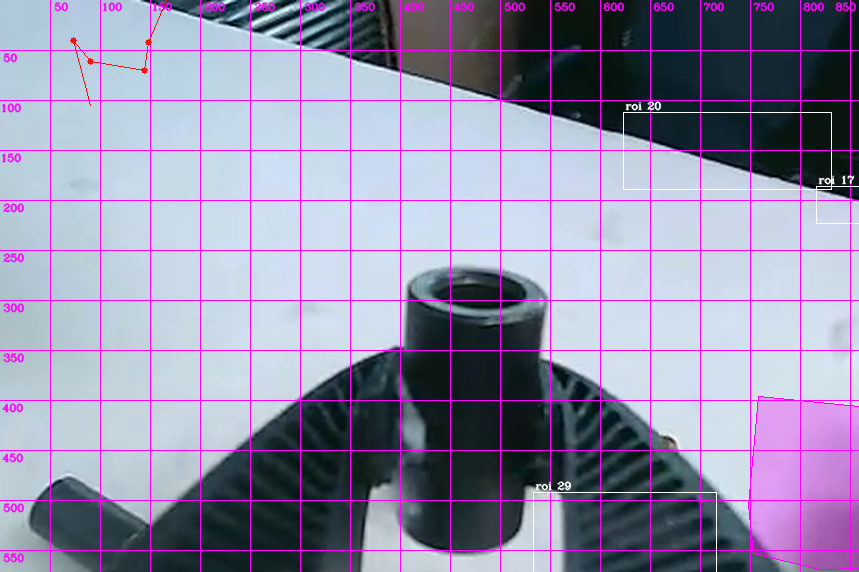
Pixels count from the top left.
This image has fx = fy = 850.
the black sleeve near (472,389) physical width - 20 millimetres.
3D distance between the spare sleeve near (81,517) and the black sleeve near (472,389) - 173 millimetres.
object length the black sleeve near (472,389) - 41 millimetres.
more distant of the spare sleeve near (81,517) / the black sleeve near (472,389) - The spare sleeve.
